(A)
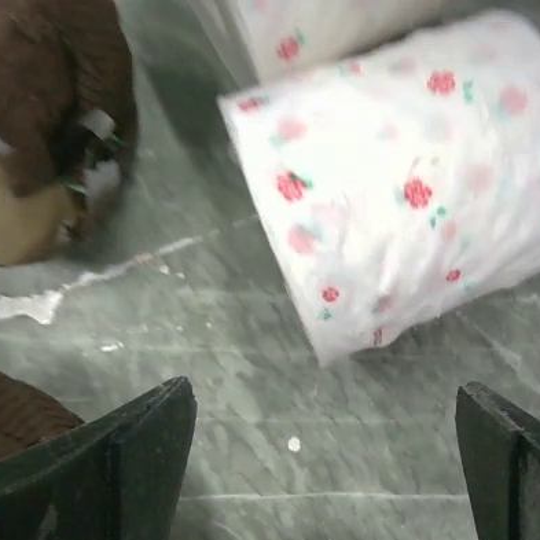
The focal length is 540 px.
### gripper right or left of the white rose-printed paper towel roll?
left

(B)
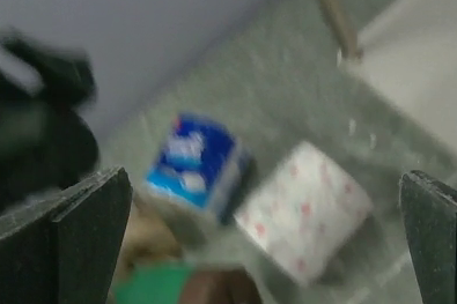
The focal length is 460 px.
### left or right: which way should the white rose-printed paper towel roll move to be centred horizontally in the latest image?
left

